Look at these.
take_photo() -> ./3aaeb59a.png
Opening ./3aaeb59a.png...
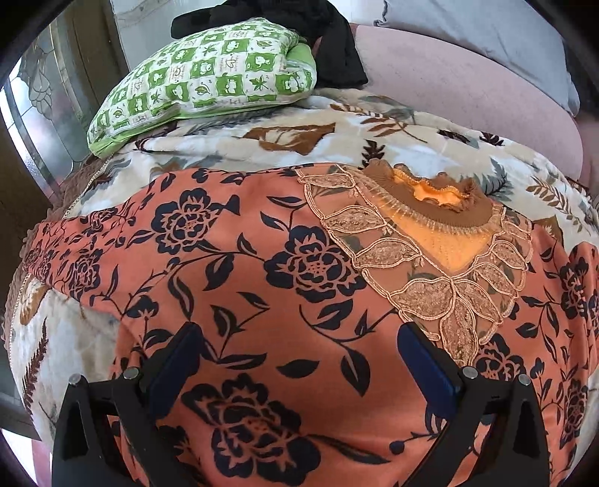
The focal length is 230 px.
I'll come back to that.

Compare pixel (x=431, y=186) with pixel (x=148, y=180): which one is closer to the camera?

pixel (x=431, y=186)

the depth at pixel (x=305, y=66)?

28.9 centimeters

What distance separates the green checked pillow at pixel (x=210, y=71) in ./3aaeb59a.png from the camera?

25.6 centimeters

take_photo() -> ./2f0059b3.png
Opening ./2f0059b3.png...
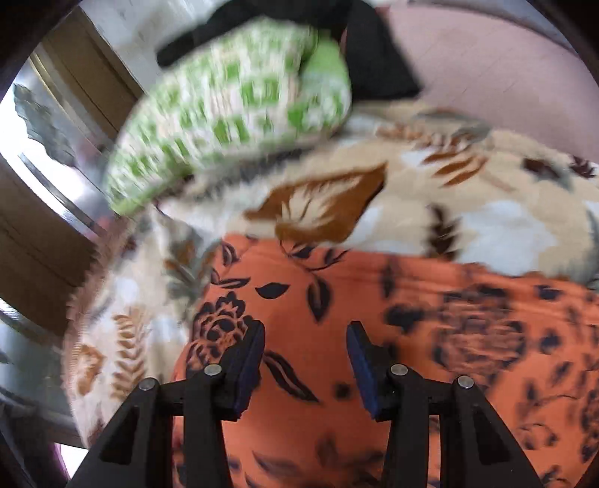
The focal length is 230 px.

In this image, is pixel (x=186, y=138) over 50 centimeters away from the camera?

nope

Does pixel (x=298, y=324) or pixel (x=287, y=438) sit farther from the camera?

pixel (x=298, y=324)

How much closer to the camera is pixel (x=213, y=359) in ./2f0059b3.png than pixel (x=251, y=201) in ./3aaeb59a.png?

5.7 centimeters

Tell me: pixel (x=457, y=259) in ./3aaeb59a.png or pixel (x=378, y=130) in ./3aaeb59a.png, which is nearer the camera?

pixel (x=457, y=259) in ./3aaeb59a.png

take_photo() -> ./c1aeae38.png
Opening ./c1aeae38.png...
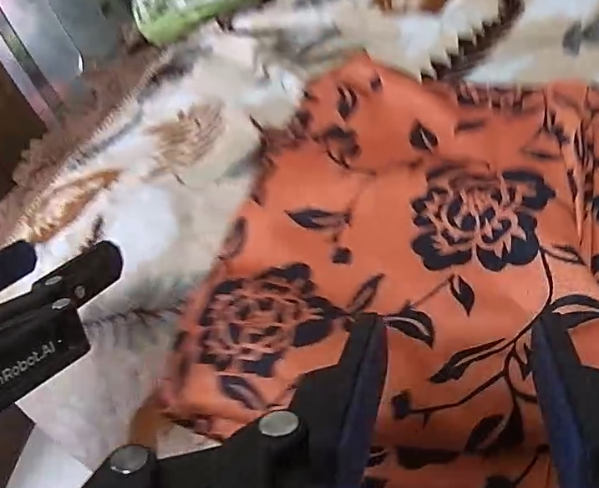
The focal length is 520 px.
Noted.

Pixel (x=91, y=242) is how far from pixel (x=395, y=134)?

38.0 centimeters

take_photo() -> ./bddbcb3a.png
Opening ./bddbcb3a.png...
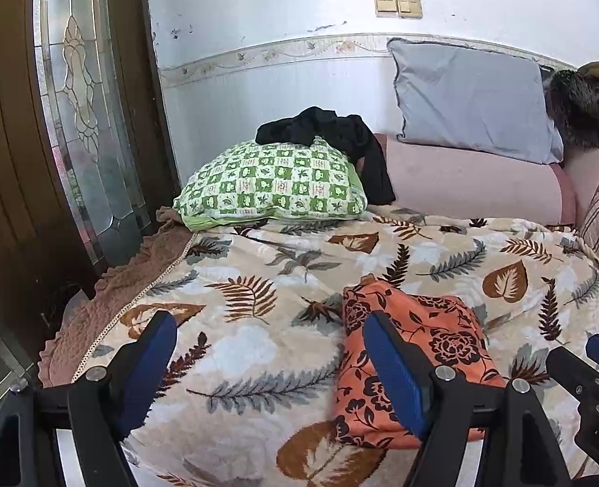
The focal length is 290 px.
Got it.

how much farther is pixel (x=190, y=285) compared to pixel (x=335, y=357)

17.4 centimeters

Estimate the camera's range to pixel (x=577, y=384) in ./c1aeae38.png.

8.4 centimeters

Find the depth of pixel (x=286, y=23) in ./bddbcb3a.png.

88.0 centimeters

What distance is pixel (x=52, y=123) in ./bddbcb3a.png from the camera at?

65.8 centimeters

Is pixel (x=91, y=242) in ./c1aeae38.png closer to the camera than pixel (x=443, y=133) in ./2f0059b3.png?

nope

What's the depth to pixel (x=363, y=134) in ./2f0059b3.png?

24.7 centimeters

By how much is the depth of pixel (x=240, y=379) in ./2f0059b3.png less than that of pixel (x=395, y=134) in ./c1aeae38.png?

16.7 centimeters

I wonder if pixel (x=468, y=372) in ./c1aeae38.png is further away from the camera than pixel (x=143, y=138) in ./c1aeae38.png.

nope

